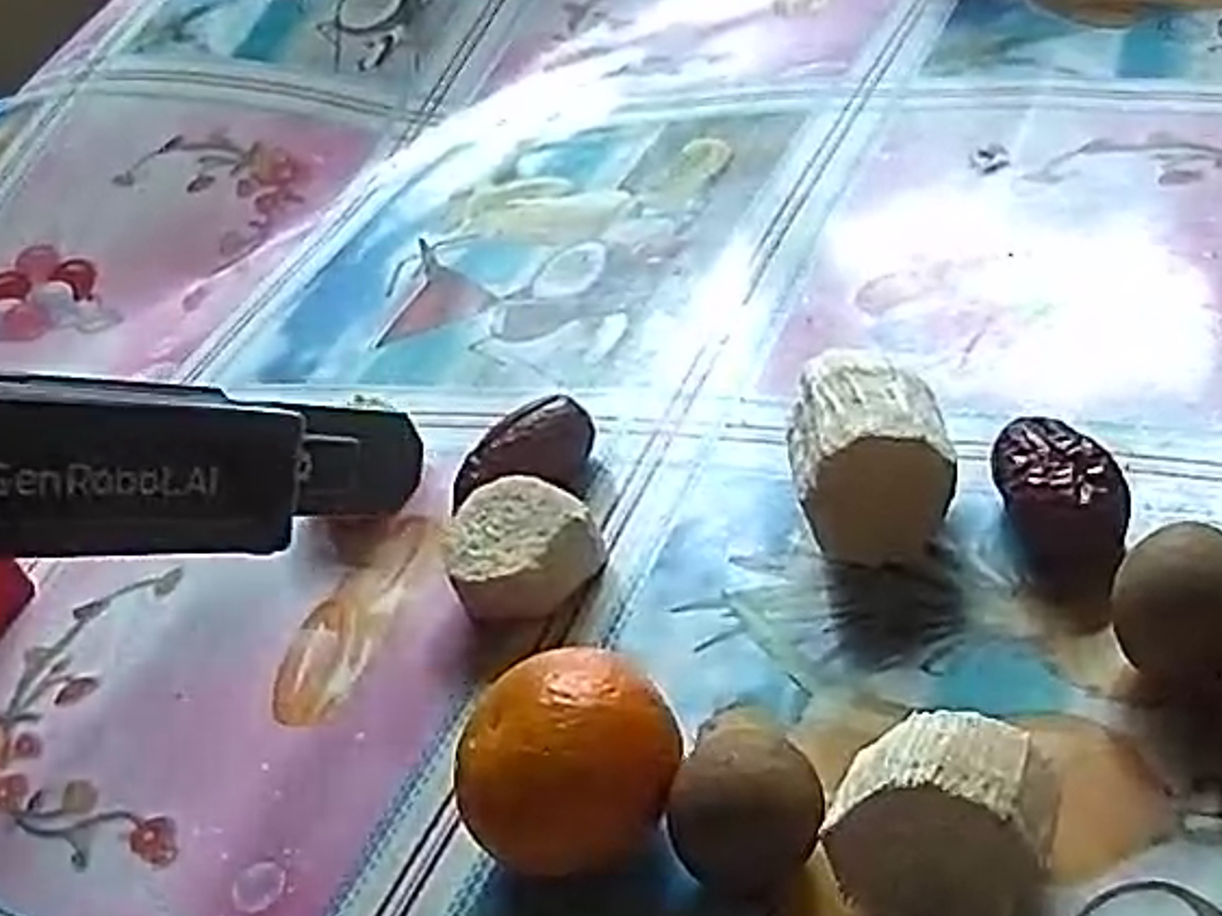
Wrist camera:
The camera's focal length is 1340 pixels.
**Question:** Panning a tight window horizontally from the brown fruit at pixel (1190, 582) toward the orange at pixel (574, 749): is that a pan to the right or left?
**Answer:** left

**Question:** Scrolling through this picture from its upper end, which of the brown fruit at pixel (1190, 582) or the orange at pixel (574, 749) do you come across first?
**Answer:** the brown fruit

